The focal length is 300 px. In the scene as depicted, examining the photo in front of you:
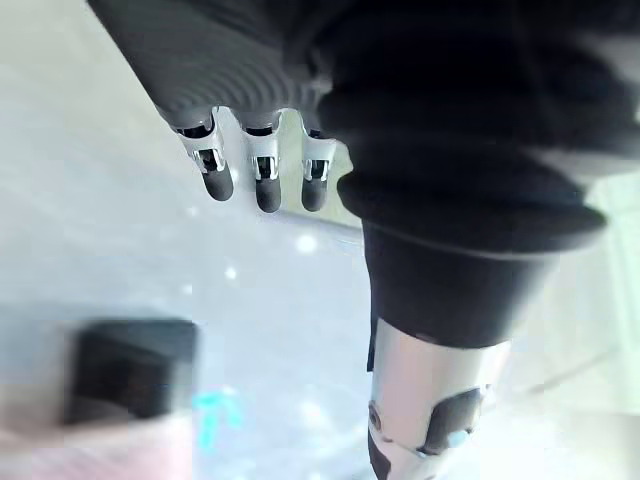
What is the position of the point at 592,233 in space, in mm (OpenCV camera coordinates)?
(51, -3, 58)

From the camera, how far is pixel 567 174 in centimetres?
5.4

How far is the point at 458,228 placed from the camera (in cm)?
5.7

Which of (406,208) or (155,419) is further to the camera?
(155,419)

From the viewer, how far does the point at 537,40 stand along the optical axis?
45 mm

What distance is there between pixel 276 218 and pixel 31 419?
12.8cm

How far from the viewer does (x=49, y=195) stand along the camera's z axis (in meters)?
0.116

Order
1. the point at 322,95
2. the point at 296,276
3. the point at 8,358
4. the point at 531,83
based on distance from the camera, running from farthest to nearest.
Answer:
the point at 296,276 > the point at 8,358 > the point at 322,95 > the point at 531,83

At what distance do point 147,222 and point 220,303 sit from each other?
50 millimetres

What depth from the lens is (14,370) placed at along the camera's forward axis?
0.103 metres

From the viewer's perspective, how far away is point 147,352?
0.410 ft

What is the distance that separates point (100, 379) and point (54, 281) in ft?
0.134

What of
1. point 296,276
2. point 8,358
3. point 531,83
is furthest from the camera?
point 296,276

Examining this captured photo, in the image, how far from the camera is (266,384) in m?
0.159

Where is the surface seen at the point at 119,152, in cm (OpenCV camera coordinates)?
(-9.2, -4.3, 13.3)

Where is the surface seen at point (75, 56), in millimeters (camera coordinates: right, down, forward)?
(-108, -83, 128)

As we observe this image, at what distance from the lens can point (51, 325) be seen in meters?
0.111

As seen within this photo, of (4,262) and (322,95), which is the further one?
(4,262)

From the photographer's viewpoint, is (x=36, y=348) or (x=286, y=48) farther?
(x=36, y=348)

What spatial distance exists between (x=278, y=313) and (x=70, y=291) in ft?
0.295

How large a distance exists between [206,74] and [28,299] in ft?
0.341

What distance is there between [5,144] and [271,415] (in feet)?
0.527

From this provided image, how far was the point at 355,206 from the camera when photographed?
6.9cm
